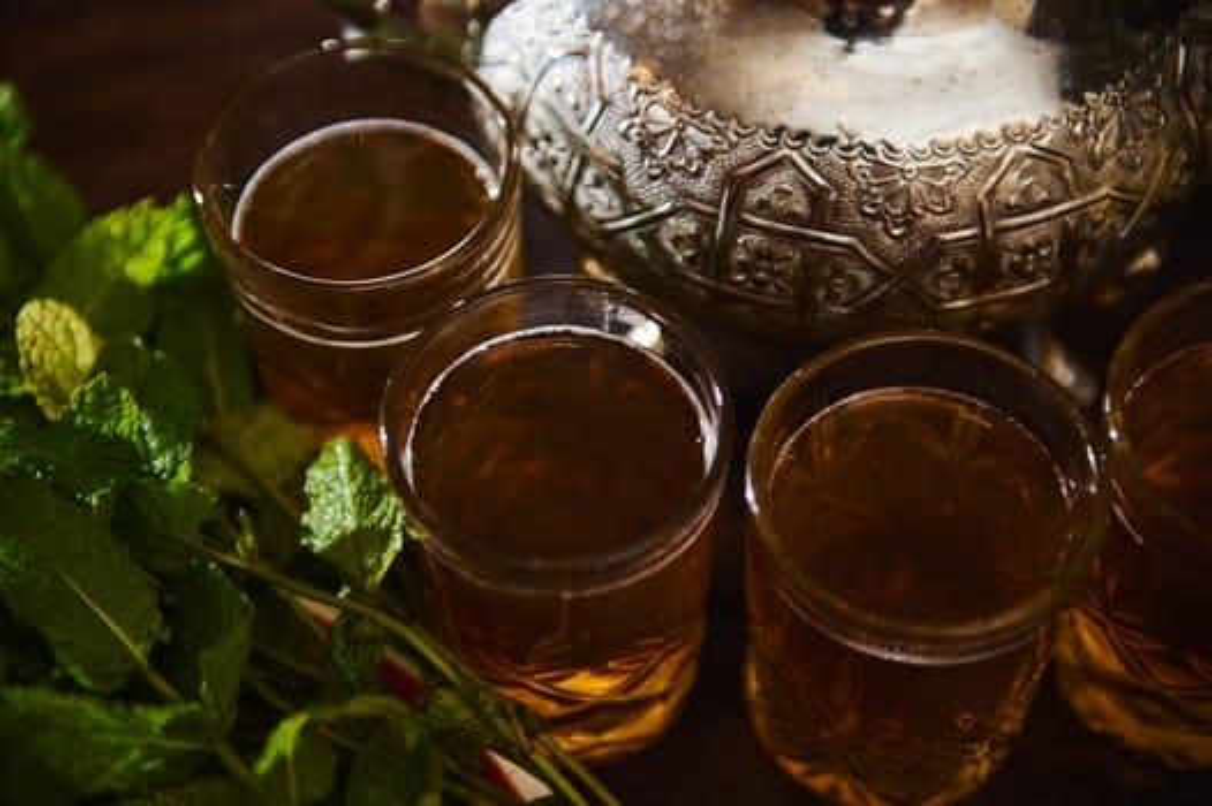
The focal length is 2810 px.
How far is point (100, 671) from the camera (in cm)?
46.6
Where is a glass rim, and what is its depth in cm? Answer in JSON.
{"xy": [911, 629], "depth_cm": 45.1}
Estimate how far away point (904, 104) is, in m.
0.487
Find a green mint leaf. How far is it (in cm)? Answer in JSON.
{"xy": [127, 263], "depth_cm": 53.2}
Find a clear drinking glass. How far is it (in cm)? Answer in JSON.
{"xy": [565, 498], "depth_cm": 49.5}
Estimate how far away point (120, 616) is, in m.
0.465
